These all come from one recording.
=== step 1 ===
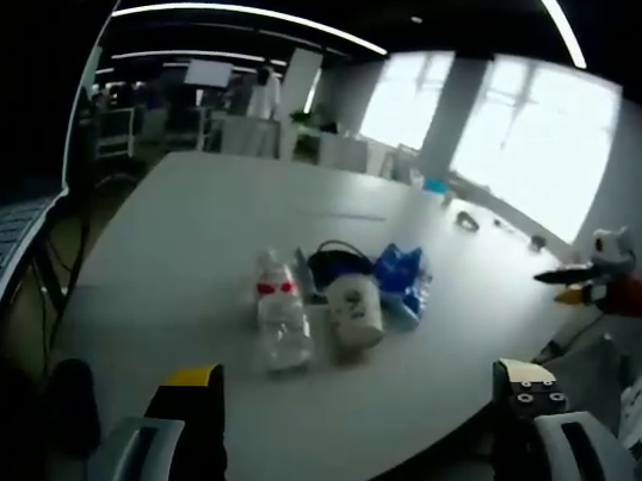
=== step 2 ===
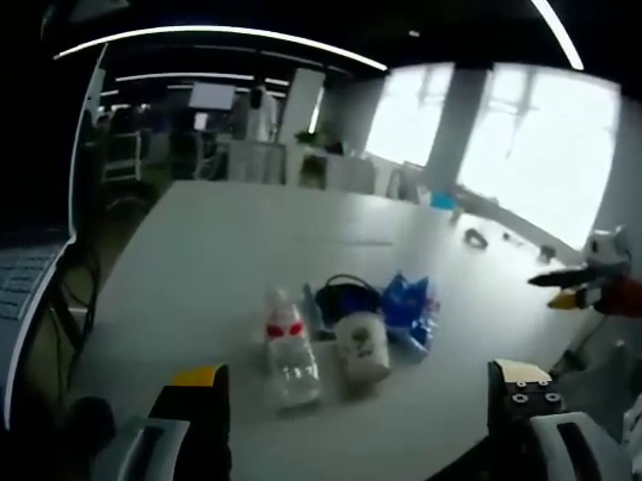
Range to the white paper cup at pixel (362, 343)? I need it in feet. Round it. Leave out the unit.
1
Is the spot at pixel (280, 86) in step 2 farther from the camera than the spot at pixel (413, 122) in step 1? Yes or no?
yes
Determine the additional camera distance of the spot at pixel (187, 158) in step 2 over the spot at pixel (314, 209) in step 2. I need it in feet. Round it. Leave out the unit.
5
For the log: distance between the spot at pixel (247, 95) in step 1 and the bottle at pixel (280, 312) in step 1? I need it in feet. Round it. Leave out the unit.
9
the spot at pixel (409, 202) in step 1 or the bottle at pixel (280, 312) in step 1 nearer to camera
bottle at pixel (280, 312) in step 1
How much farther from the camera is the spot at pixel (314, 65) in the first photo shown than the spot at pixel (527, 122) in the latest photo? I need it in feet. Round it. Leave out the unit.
10
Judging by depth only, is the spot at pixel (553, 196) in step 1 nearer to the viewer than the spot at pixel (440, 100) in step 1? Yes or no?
yes
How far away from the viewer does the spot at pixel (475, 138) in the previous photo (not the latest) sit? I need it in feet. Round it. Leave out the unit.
8
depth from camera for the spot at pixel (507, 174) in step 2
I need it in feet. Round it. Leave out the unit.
7
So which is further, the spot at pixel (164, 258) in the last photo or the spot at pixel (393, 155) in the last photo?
spot at pixel (393, 155) in the last photo
